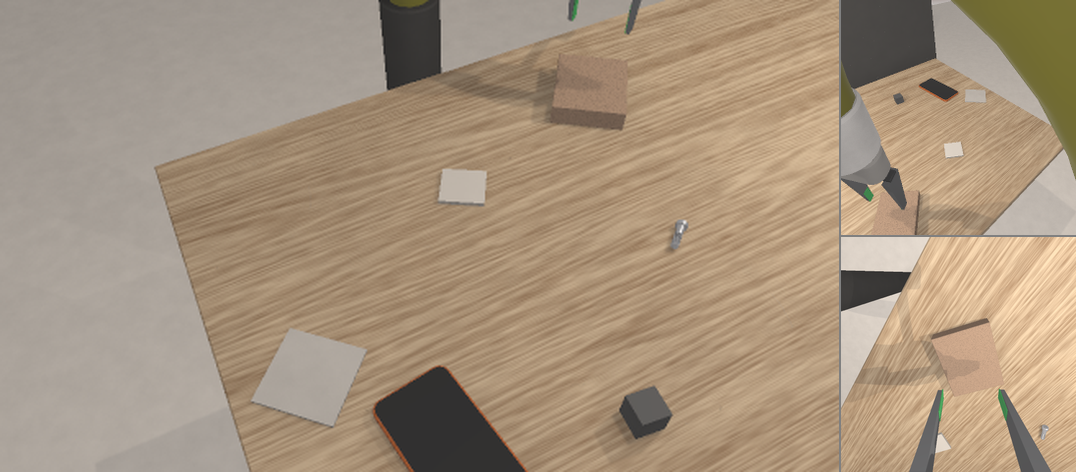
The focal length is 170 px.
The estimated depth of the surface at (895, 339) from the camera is 10.5 inches.
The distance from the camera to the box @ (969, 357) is 9.9 inches.
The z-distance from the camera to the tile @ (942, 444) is 14.4 inches.
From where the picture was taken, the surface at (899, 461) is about 15.7 inches away.
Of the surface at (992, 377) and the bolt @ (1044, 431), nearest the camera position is the surface at (992, 377).
